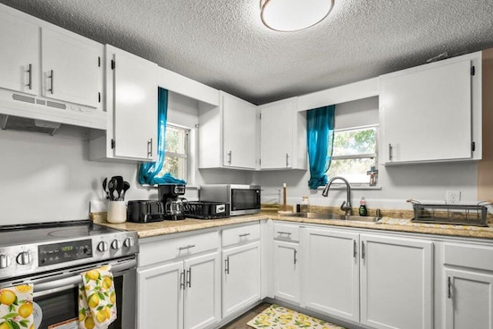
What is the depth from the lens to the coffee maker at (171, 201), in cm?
241.7
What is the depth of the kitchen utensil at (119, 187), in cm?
217.2
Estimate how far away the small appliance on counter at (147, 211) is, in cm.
218.6
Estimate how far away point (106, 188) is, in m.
2.270
